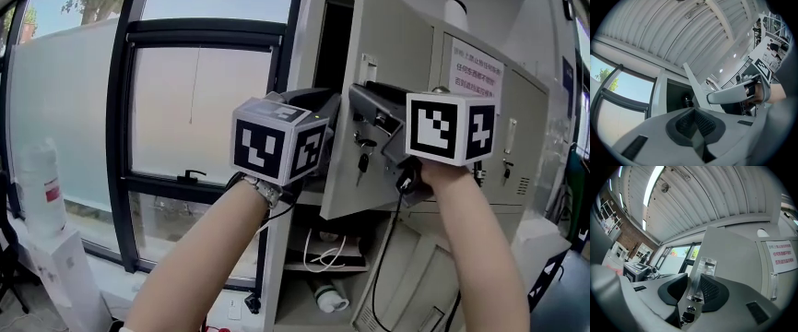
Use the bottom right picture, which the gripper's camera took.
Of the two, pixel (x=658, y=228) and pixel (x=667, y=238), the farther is pixel (x=667, y=238).
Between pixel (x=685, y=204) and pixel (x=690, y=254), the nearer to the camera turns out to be pixel (x=685, y=204).
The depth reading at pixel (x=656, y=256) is 9.1 ft.
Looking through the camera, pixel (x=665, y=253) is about 9.3 ft away.
